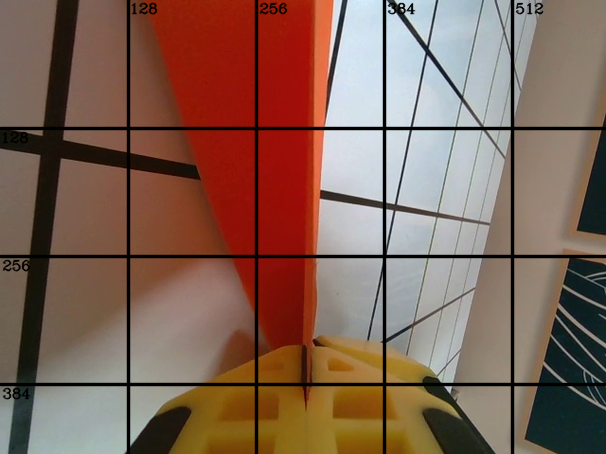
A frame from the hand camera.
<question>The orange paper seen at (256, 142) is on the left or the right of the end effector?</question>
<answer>Left</answer>
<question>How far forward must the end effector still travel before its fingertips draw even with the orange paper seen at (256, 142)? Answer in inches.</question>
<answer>Approximately 1.4 inches</answer>
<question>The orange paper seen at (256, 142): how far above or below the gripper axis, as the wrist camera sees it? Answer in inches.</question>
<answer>1.9 inches up</answer>
